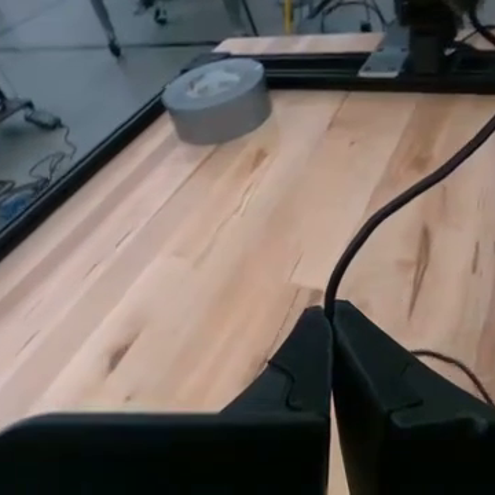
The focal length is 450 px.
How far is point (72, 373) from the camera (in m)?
0.355
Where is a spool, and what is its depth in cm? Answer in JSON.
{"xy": [216, 98], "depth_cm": 53.8}
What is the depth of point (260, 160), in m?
0.514
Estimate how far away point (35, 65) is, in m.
3.271
